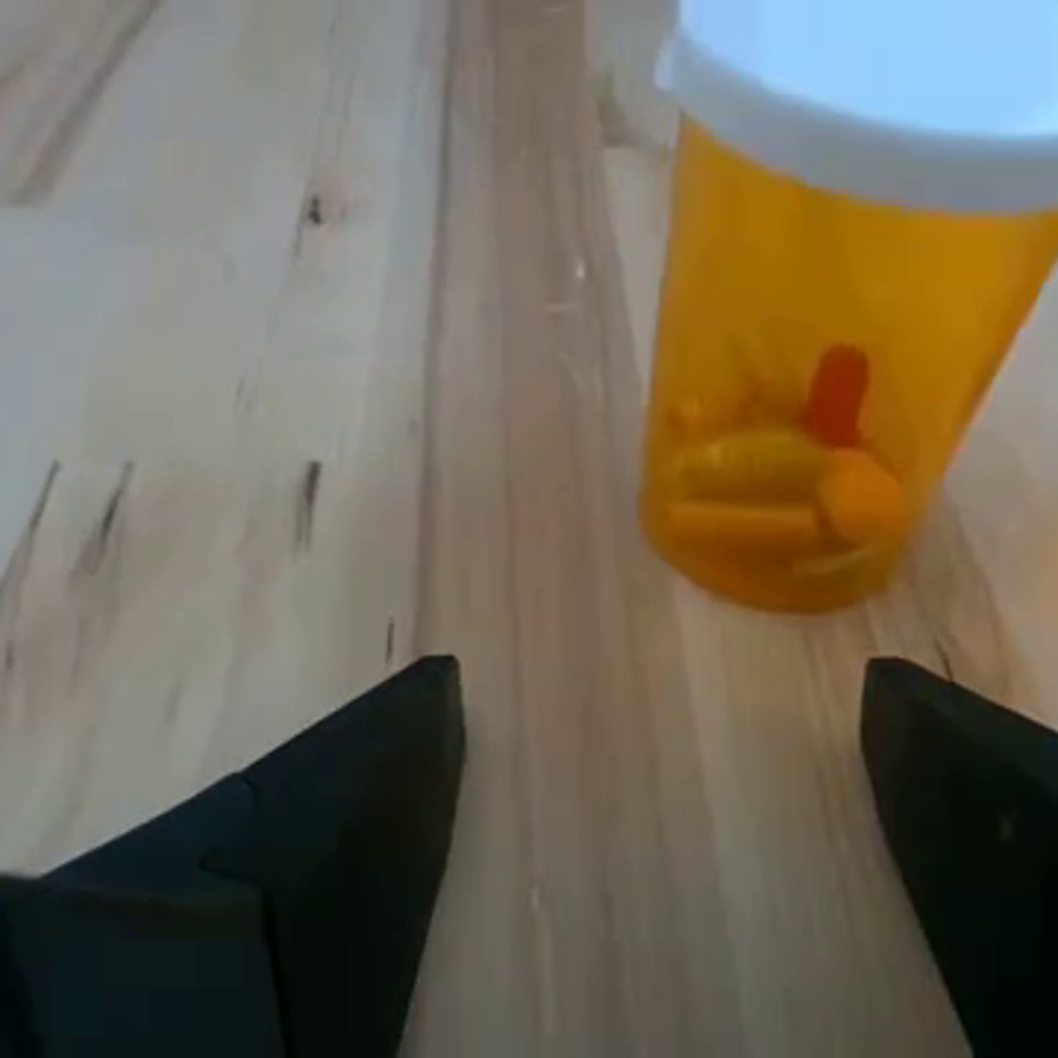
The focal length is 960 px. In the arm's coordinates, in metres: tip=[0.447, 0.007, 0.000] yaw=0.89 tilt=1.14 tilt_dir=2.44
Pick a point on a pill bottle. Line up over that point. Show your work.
Pill bottle: pixel (909, 130)
Spot straight below the gripper: (665, 721)
Gap right in the image ~ 0.013 m
Gap up in the image ~ 0.011 m
Image right, in the arm's axes = (cos(yaw), sin(yaw)) = (cos(0.89), sin(0.89)) = (0.629, 0.777)
Image up, in the arm's axes = (-sin(yaw), cos(yaw)) = (-0.777, 0.629)
Move = gap right * image right + gap up * image up = 0.013 * (0.629, 0.777) + 0.011 * (-0.777, 0.629) = (0.000, 0.017) m
Goal = tip + move = (0.447, 0.007) + (0.000, 0.017) = (0.447, 0.024) m
Distance to move = sqrt(0.000**2 + 0.017**2) = 0.017 m
Lined up already (within 0.02 m)? 0.017 < 0.02, so yes
